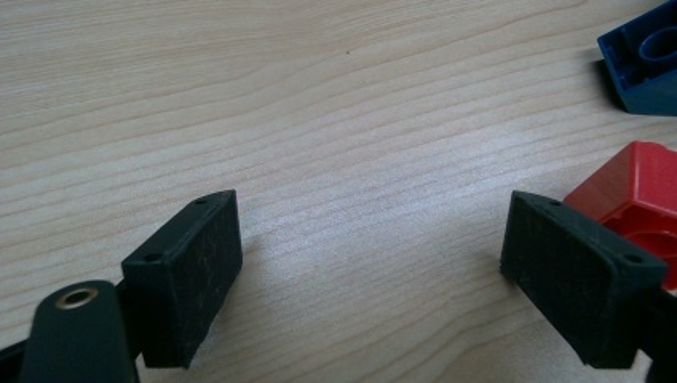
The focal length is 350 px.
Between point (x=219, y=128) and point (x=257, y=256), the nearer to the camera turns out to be point (x=257, y=256).
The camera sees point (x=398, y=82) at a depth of fourteen centimetres.
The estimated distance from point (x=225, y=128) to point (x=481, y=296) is ten centimetres.
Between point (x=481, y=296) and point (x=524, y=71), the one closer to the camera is point (x=481, y=296).
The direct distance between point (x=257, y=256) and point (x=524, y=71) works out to thirteen centimetres.
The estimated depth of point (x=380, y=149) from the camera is twelve centimetres.
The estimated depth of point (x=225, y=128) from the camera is thirteen centimetres.
